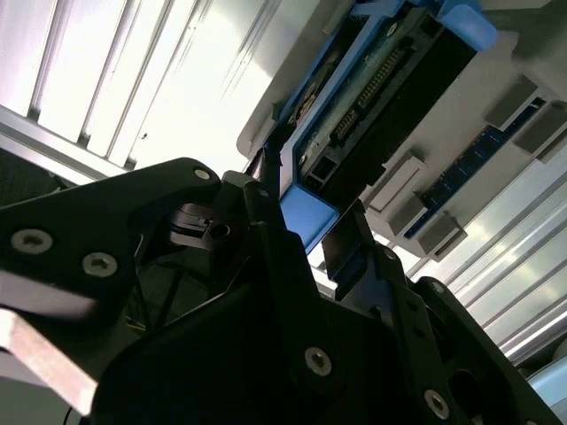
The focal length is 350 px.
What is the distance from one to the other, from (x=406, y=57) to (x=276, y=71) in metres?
0.163

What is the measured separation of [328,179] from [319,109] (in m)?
0.039

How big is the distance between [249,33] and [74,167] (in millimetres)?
185

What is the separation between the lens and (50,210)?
0.226 feet

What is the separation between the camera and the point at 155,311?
1.267m

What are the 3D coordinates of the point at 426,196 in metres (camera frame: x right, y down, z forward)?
(0.120, -0.012, 0.292)

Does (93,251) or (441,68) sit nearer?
(93,251)

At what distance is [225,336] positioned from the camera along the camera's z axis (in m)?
0.069

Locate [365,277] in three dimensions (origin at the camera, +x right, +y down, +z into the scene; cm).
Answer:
(2.7, 2.2, 11.4)

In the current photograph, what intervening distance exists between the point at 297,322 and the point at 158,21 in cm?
24.9

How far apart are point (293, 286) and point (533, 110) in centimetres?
24.7

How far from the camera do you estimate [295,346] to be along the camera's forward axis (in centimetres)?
6.3

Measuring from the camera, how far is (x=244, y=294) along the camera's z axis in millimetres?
80

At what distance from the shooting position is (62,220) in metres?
0.068

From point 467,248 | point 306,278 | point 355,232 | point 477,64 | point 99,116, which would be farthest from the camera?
point 467,248

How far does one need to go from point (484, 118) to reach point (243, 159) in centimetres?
19.0

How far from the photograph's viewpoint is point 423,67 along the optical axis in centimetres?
11.0

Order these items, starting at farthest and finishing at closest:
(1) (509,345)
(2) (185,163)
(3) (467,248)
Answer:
(1) (509,345)
(3) (467,248)
(2) (185,163)

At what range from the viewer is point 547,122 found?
25.6 centimetres

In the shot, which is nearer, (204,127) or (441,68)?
(441,68)

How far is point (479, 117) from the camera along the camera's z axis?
26.5 centimetres

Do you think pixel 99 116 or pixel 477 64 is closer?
pixel 477 64

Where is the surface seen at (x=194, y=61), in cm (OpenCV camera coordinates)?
(-6.4, -10.9, 25.5)
